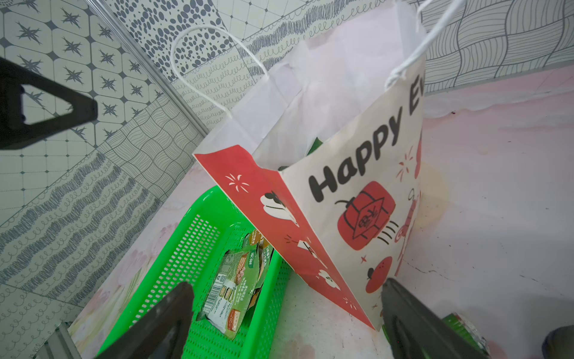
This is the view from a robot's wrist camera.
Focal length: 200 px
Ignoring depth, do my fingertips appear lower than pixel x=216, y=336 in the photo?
nope
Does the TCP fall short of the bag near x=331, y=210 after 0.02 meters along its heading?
yep
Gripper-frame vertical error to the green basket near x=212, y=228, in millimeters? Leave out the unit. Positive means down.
220
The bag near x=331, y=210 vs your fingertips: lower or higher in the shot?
higher
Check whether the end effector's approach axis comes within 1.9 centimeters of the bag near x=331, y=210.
nope
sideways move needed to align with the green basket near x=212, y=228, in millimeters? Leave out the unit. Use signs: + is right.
-168
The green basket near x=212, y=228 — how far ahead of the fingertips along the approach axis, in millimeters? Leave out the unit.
298
